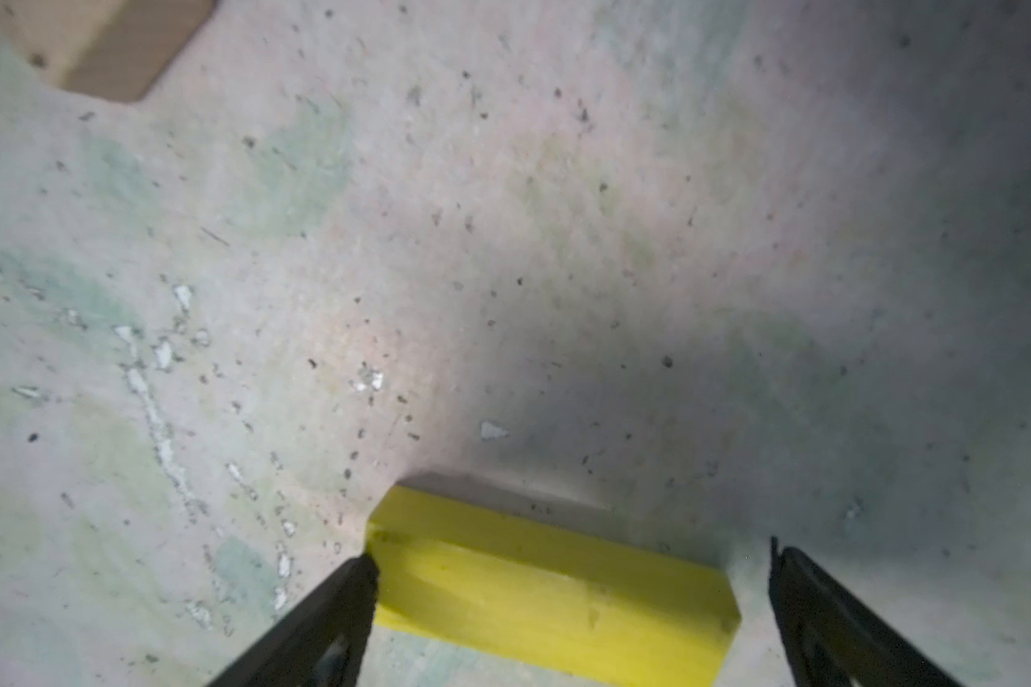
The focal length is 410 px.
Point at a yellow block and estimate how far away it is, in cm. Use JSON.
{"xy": [518, 589], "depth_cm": 9.5}
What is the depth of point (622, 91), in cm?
7.9
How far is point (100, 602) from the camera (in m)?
0.12
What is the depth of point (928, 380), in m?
0.09
